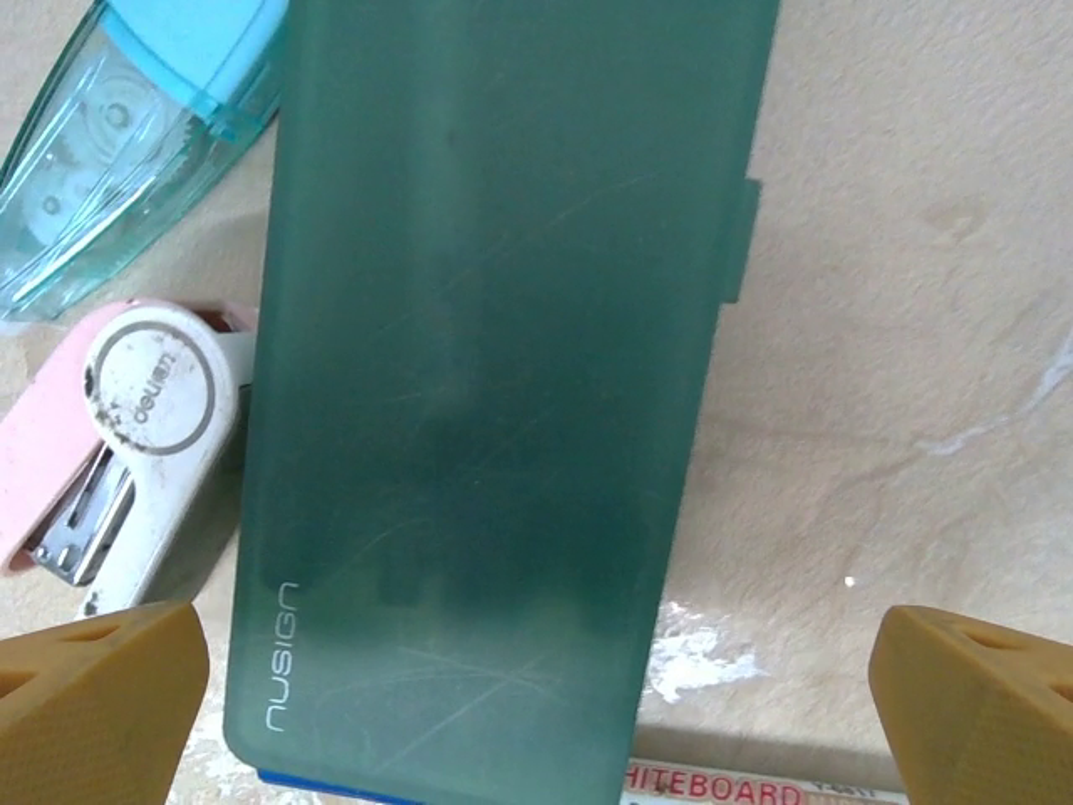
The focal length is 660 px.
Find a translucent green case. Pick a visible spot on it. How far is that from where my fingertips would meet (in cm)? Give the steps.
Where the fingertips would meet: pixel (537, 636), depth ≈ 9.4 cm
Translucent green case: pixel (505, 371), depth ≈ 10.0 cm
Forward = object depth − fingertip depth = 10.0 − 9.4 = 0.6 cm
Right of the fingertips ≈ -0.5 cm
Down from the fingertips ≈ -3.8 cm
Straight-line distance = √(forward² + right² + down²) = √(0.6² + (-0.5)² + (-3.8)²) = 3.9 cm
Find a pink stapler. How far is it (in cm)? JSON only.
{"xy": [141, 436], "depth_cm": 10.4}
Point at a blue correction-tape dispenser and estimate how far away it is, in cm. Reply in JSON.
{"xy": [136, 136], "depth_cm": 10.9}
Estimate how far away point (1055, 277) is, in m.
0.112
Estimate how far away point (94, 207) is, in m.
0.112
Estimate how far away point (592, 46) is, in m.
0.092
